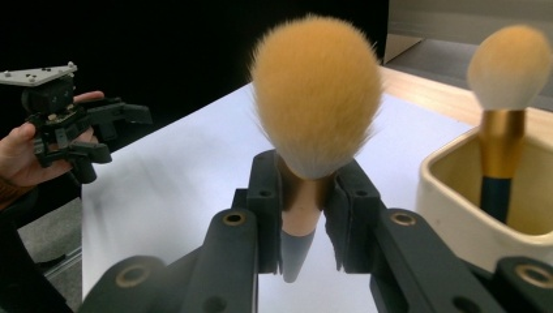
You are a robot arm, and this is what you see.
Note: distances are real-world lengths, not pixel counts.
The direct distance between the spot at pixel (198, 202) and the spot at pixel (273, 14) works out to 88.5 cm.
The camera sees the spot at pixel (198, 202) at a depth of 38.4 cm.
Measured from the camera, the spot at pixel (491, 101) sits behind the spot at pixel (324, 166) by 11.0 cm.
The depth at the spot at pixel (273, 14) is 104.3 cm.
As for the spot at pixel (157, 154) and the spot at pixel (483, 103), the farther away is the spot at pixel (157, 154).
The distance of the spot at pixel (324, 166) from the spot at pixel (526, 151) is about 20.2 cm.
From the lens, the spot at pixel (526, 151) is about 19.5 cm away.
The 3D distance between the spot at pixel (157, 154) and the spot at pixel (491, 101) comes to 47.9 cm.
